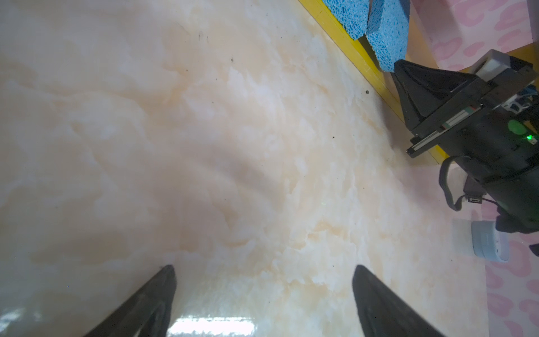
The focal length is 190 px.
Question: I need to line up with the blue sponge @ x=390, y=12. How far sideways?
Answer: 155 mm right

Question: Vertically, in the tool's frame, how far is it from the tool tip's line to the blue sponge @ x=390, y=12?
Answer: 142 mm up

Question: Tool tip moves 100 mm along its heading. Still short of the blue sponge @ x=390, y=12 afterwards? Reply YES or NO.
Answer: YES

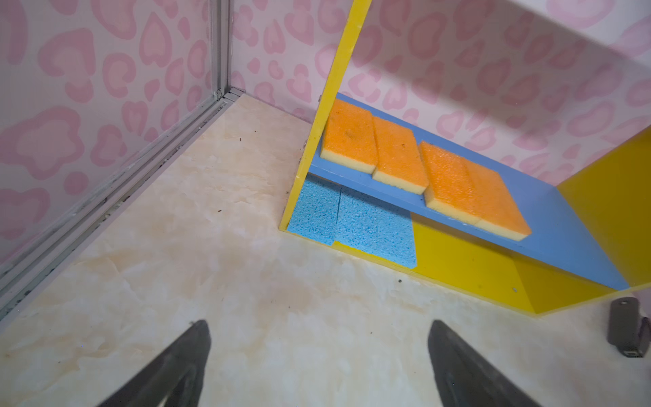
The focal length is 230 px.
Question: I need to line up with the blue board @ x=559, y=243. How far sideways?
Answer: 363 mm right

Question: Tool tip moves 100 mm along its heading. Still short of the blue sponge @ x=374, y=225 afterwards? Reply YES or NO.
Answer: YES

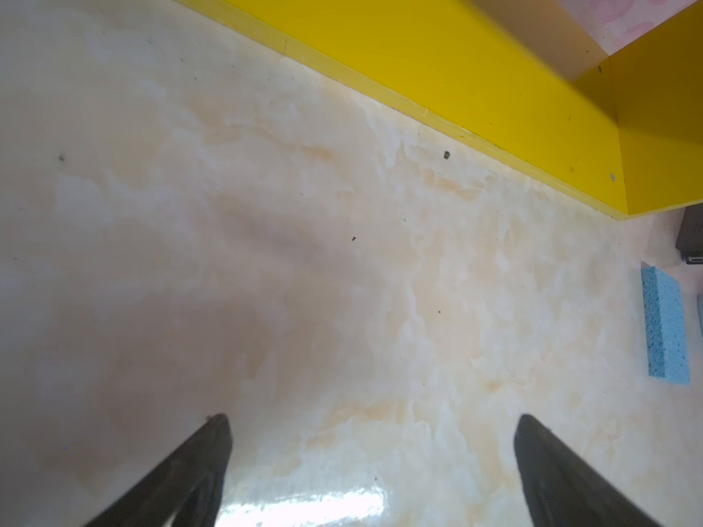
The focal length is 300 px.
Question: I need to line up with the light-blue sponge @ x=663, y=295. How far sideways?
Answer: 352 mm right

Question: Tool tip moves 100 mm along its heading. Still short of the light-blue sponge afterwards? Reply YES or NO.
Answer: YES

